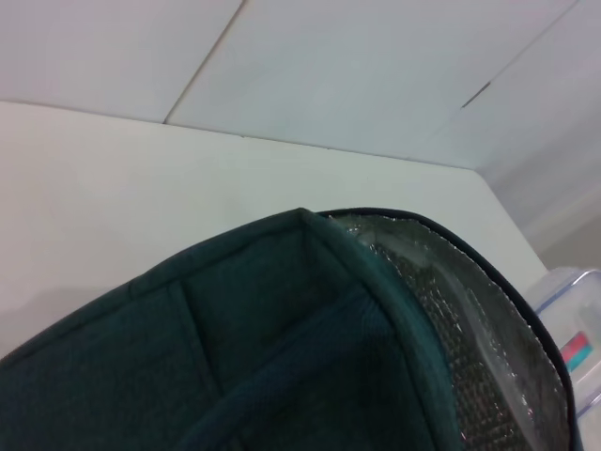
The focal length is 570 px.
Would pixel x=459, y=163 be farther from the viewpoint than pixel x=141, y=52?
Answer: yes
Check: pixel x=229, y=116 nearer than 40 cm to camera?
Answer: no
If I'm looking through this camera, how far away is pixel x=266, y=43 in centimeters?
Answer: around 48 cm
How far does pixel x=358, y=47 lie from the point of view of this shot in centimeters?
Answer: around 54 cm
